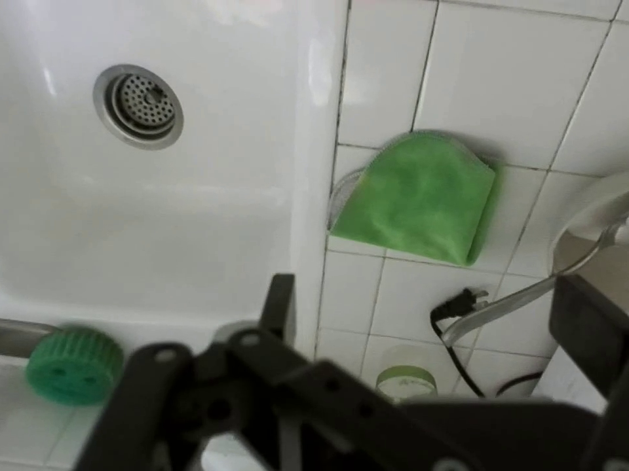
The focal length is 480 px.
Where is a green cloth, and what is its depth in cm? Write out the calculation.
Location: (419, 205)
Opposite edges: (360, 178), (493, 209)
Span in the image = √((493 − 360)² + (209 − 178)²) = 137 px
Physical span ≈ 10.8 cm
Distance = focal length × physical span / span in the image = 480 × 10.8 / 137 = 37.8 cm
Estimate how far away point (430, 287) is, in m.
0.461
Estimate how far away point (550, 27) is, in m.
0.311
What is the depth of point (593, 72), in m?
0.326
